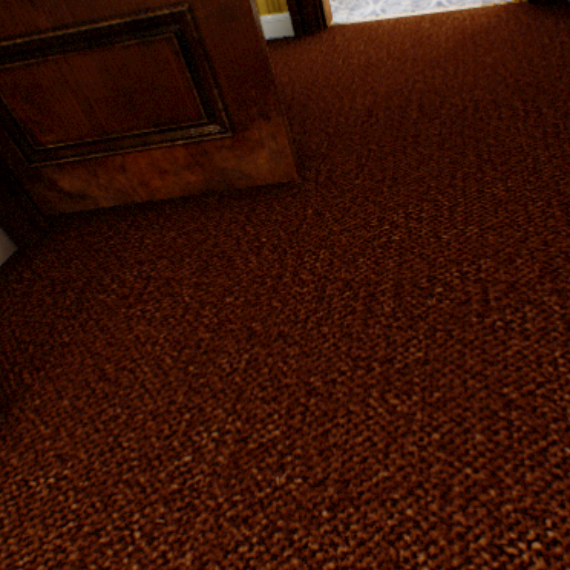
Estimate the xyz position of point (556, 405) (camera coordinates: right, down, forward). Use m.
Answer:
(0.61, 0.26, 1.09)

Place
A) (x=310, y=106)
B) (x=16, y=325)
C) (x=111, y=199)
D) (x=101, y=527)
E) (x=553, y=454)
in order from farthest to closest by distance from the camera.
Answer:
1. (x=310, y=106)
2. (x=111, y=199)
3. (x=16, y=325)
4. (x=101, y=527)
5. (x=553, y=454)

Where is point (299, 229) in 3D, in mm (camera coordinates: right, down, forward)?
(58, -209, 1736)

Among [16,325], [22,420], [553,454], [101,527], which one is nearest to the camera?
[553,454]

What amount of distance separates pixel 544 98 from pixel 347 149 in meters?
0.88

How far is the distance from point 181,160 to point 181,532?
1.31m

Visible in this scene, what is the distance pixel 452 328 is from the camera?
51.0 inches

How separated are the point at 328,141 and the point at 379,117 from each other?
278 millimetres

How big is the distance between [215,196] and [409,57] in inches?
55.3

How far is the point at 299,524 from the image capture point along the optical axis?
1086mm

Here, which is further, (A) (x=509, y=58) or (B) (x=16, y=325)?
(A) (x=509, y=58)

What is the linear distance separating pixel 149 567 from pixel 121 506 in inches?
6.3

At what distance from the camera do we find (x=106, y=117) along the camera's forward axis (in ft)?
5.96

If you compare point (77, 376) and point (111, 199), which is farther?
point (111, 199)

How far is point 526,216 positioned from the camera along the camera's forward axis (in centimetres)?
150

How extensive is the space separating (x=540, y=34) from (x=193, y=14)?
1904mm

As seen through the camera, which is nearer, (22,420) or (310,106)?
(22,420)

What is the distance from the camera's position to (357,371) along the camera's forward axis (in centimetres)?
129

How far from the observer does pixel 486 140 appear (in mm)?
1827

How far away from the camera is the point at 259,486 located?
116 cm

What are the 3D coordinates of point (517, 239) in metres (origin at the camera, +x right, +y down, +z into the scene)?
(0.72, -0.14, 1.44)

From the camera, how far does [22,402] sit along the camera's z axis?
1.52 metres

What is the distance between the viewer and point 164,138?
6.15 ft
